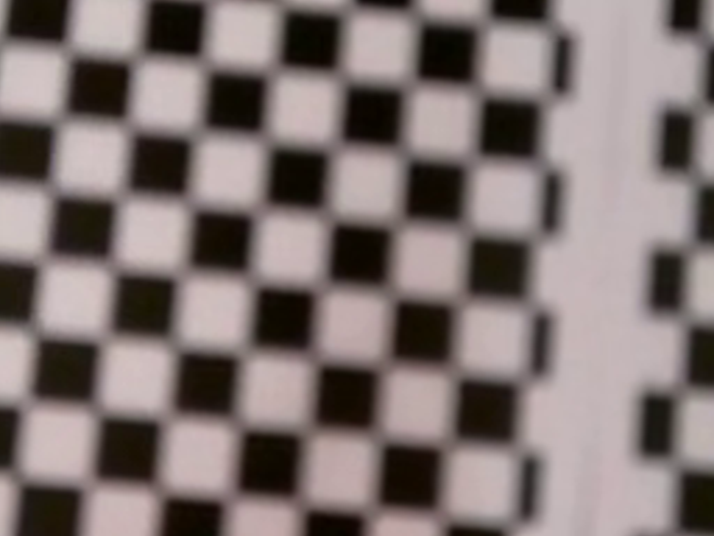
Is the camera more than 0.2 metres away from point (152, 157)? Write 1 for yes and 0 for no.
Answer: 0
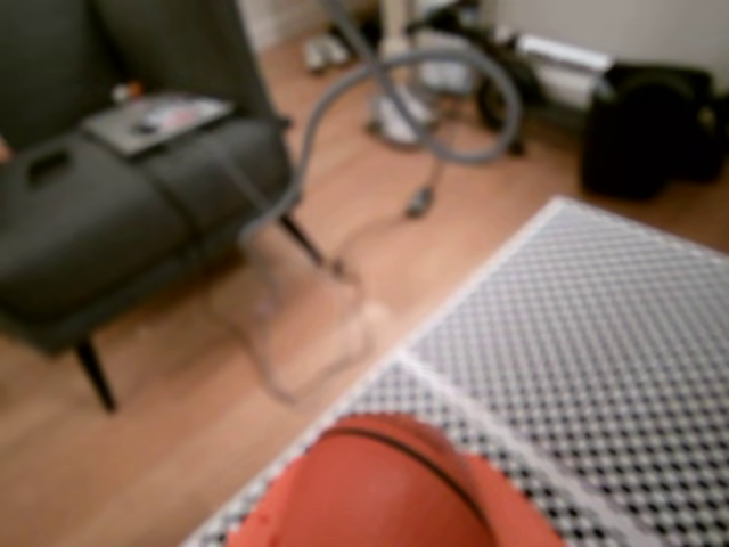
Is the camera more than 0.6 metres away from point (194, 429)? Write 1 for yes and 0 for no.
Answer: 1
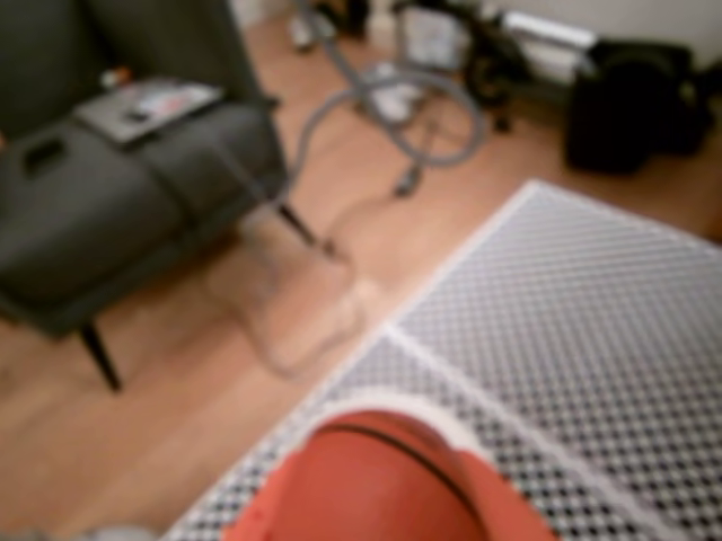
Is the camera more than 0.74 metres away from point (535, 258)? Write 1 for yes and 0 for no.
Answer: 0
